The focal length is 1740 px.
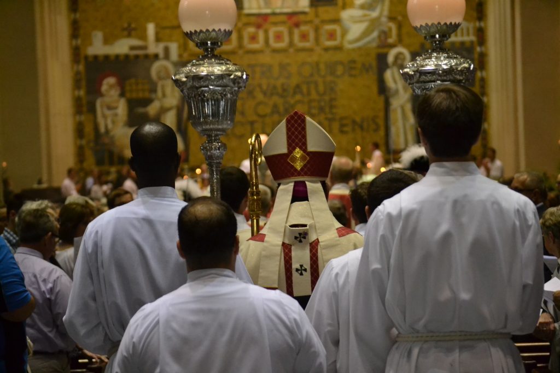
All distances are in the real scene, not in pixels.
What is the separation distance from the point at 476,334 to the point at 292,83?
120 feet

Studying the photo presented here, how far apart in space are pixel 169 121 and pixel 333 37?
4514mm

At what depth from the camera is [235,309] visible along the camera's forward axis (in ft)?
17.4

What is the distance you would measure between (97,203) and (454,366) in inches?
820

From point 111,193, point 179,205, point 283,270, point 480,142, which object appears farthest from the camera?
point 480,142

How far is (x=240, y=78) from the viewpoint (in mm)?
9406

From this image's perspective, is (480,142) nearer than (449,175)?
No

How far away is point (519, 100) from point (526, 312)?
33.7 metres

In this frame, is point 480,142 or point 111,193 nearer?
point 111,193

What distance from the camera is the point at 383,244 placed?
19.4 feet

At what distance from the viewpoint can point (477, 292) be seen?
5.79 metres

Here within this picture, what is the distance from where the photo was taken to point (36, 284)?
32.6 feet

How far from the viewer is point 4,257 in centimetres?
768

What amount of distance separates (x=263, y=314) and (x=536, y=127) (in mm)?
33717

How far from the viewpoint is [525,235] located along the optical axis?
592 cm

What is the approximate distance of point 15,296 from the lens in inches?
301

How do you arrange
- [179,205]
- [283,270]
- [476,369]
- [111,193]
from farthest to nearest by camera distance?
[111,193], [283,270], [179,205], [476,369]

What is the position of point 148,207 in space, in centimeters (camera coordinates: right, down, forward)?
(-53, 8, 698)

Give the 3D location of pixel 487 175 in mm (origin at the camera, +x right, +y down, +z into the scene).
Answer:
(4211, -222, 35375)

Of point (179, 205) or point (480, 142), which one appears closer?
point (179, 205)

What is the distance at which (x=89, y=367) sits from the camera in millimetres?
10258

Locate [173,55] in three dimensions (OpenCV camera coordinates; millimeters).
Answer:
(-2593, -3186, 42500)

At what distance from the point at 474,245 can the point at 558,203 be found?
37.6 feet
